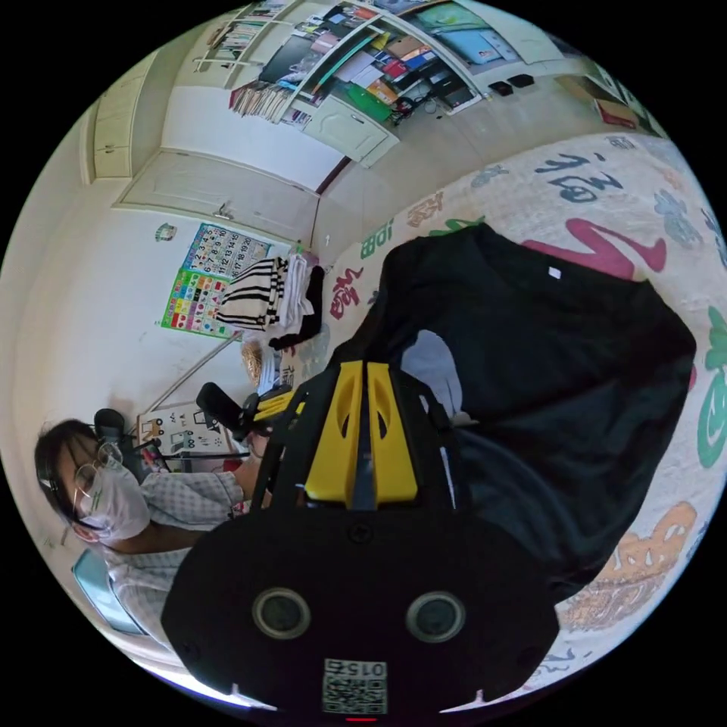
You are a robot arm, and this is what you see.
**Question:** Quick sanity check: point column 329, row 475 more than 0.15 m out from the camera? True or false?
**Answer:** False.

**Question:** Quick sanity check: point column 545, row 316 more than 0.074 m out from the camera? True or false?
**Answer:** True.

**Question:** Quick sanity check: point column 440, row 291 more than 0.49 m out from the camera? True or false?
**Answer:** False.

